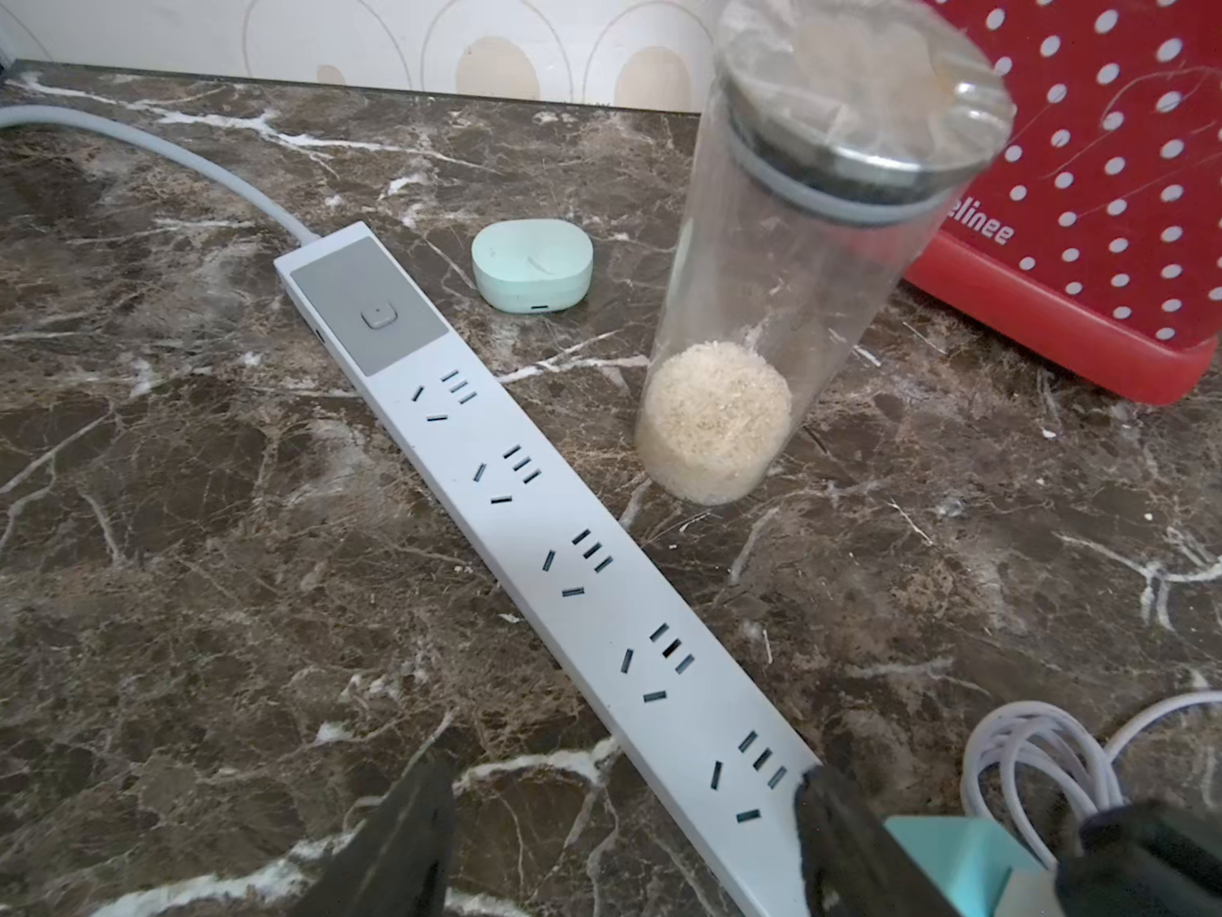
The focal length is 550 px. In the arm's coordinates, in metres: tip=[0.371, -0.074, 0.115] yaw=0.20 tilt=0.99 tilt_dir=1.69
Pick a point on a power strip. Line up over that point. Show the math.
Power strip: pixel (721, 755)
Spot straight below the gripper: (584, 804)
Gap right in the picture ≈ 0.041 m
Gap up in the picture ≈ 0.012 m
Picture right, in the arm's axes = (cos(yaw), sin(yaw)) = (cos(0.20), sin(0.20)) = (0.980, 0.199)
Picture up, in the arm's axes = (-sin(yaw), cos(yaw)) = (-0.199, 0.980)
Move = gap right · picture right + gap up · picture up = 0.041 · (0.980, 0.199) + 0.012 · (-0.199, 0.980) = (0.038, 0.020) m
New position = tip + move = (0.371, -0.074) + (0.038, 0.020) = (0.409, -0.054) m
Length of the move = √(0.038² + 0.020²) = 0.043 m
Lined up to begin with (within 0.02 m)? 0.043 ≥ 0.02, so no
